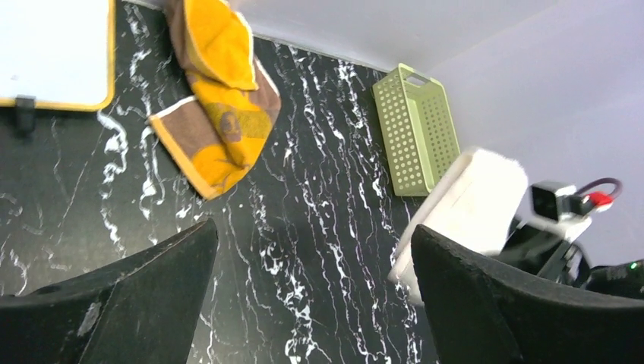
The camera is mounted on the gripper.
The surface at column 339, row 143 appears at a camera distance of sixty-four centimetres.
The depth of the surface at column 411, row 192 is sixty-nine centimetres.
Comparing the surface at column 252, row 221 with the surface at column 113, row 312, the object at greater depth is the surface at column 252, row 221.
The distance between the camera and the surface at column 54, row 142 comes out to thirty-three centimetres.
